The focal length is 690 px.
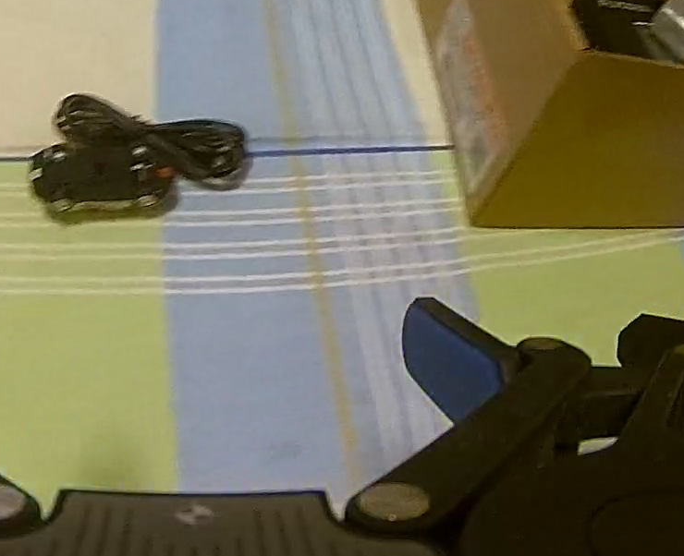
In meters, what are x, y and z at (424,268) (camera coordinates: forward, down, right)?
(0.340, -0.004, 0.041)

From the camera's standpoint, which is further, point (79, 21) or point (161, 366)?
point (79, 21)

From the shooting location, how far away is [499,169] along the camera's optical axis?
31.8 cm

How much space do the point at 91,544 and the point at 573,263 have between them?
338 mm

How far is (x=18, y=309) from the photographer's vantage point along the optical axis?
0.920 ft

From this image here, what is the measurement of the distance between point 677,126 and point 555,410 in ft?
0.83

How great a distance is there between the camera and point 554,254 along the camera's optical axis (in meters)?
0.36

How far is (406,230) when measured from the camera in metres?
0.35

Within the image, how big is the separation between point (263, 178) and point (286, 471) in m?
0.15

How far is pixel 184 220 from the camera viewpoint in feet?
1.05

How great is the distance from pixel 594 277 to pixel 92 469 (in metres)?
0.27

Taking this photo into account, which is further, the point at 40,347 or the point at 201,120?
the point at 201,120

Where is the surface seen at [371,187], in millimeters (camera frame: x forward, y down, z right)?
(355, -46, 15)

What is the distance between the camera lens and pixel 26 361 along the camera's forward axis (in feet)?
0.89

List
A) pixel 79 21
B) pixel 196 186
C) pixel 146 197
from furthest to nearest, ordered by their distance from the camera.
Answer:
1. pixel 79 21
2. pixel 196 186
3. pixel 146 197

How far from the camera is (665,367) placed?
96 mm

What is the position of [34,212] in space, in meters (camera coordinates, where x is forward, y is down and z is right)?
(0.303, -0.028, -0.145)

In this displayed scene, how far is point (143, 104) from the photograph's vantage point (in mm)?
347

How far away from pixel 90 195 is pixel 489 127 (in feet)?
0.63

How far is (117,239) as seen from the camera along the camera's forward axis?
0.31 m

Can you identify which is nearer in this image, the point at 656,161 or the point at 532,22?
the point at 532,22

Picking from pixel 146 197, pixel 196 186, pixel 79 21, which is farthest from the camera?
pixel 79 21

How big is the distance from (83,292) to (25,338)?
0.111ft
